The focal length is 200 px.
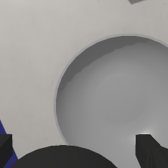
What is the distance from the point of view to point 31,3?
0.284 meters

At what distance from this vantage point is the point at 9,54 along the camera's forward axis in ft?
0.984

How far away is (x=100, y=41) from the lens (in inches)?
9.69

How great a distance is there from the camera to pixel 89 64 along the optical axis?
0.919 feet

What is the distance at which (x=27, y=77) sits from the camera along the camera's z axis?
0.306m

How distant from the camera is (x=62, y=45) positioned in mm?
294

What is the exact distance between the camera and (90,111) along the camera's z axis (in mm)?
308

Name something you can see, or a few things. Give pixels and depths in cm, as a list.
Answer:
- bowl (125, 97): 30.3 cm
